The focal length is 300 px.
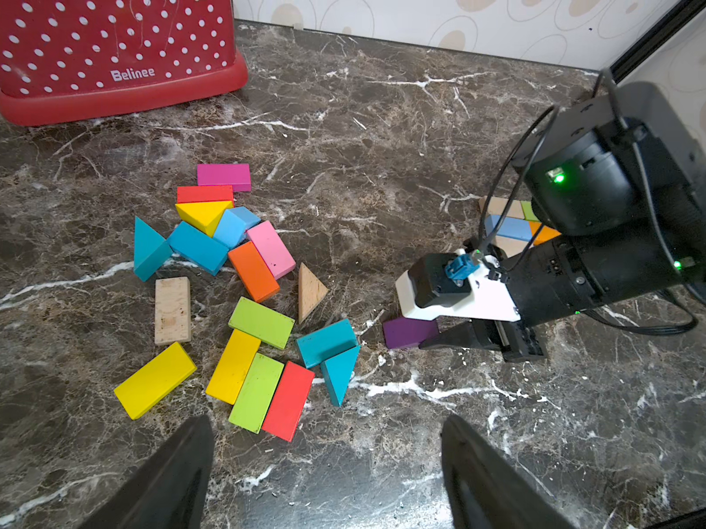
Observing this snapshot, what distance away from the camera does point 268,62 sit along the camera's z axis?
1.465ft

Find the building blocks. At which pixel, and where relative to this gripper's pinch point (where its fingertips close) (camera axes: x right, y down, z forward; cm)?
(255,270), offset (-9.6, -4.5, 21.3)

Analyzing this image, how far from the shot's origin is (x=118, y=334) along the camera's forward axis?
0.260 metres

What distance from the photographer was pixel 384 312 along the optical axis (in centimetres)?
35.1

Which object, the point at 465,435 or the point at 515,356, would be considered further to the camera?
the point at 515,356

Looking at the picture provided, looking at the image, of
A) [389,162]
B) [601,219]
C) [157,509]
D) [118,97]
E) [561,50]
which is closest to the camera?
[157,509]

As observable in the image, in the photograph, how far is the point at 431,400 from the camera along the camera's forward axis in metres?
0.330

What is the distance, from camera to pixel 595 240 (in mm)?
219

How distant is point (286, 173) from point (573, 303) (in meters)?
0.321

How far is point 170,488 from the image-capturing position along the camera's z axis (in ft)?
0.218

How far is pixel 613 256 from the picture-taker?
0.697ft

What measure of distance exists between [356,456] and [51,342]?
30.2cm

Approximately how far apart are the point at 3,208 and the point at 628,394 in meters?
0.747

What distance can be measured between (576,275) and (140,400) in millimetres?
355

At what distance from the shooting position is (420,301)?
214 mm

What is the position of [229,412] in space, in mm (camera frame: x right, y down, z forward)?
(-117, 130, 266)

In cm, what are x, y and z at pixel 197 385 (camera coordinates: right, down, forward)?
(-14.8, 10.7, 26.7)

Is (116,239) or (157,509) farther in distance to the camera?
(116,239)

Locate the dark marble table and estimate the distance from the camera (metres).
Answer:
(361, 137), 0.443 metres

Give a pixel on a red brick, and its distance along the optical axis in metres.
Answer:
(288, 400), 0.273 metres
